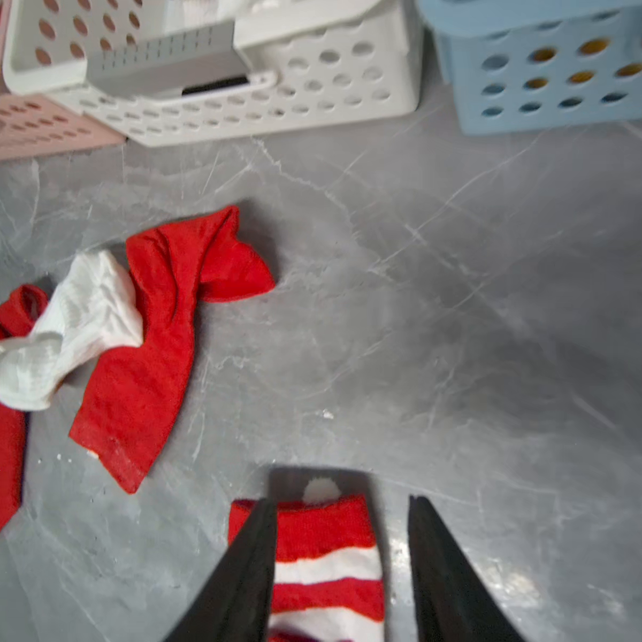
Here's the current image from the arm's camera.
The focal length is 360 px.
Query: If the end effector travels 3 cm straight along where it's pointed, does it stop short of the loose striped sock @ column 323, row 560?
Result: yes
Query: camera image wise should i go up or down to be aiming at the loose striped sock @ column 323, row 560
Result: down
